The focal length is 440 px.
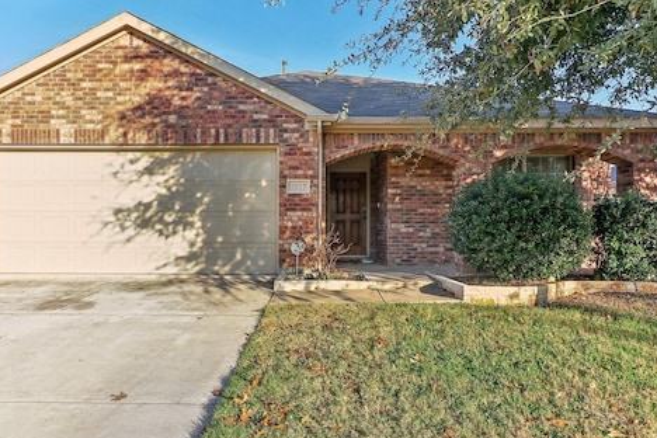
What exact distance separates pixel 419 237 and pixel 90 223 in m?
6.72

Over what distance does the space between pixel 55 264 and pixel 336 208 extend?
20.6ft

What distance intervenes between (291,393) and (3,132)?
8.09 meters

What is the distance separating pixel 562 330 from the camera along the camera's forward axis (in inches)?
188

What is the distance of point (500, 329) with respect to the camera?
16.0ft

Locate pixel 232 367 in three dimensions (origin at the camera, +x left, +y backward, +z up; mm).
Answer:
(846, -3837, -1291)

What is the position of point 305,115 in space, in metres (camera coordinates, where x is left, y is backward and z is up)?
(0.44, -8.12, 1.91)

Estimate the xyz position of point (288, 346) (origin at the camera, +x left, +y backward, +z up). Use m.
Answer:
(0.40, -4.28, -1.23)

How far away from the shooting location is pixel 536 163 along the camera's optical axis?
1010 centimetres

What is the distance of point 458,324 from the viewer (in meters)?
5.06

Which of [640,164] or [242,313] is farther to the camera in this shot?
[640,164]

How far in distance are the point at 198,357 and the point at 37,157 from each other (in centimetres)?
657

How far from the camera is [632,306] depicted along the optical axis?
5.58m

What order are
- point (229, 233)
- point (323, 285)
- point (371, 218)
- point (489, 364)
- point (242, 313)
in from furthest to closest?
point (371, 218), point (229, 233), point (323, 285), point (242, 313), point (489, 364)

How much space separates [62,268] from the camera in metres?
8.29

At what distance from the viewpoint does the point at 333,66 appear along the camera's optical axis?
3.98 m

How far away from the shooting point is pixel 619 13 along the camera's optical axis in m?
3.91

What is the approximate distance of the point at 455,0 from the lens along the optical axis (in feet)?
11.5

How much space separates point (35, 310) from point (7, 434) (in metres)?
3.55

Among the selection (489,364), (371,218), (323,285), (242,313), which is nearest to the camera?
(489,364)

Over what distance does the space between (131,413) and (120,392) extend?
406 mm

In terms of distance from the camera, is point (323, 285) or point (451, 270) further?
point (451, 270)

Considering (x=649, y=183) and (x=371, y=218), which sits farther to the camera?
(x=371, y=218)
